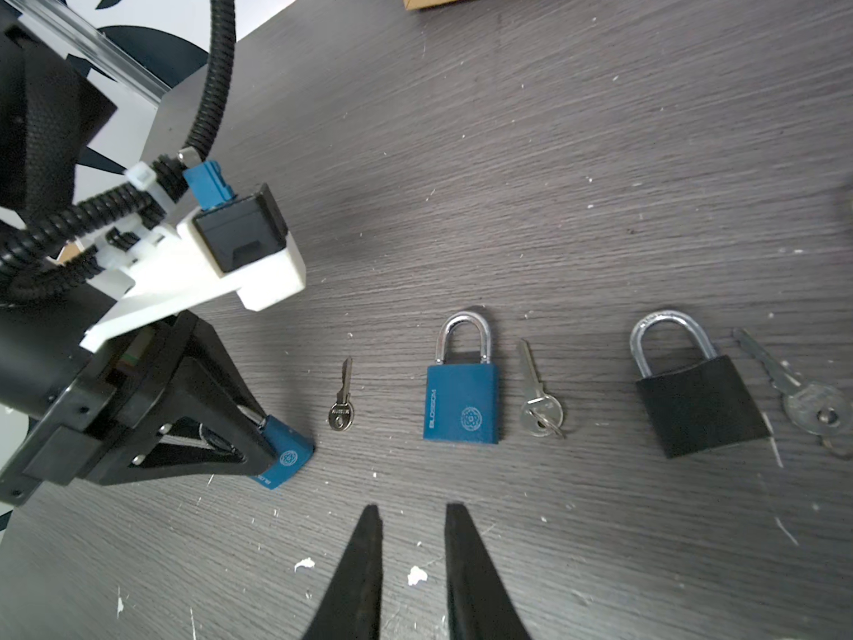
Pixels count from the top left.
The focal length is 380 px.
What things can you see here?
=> I see padlocks, keys, a robot arm with black cabling, and dark gripper fingers over a gray wood-grain table.
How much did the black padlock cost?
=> Can't tell from the photo.
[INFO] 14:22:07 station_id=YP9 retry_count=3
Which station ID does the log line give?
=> It's YP9.
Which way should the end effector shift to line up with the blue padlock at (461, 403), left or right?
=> Right.
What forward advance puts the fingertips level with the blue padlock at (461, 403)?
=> About 8.0 centimeters.
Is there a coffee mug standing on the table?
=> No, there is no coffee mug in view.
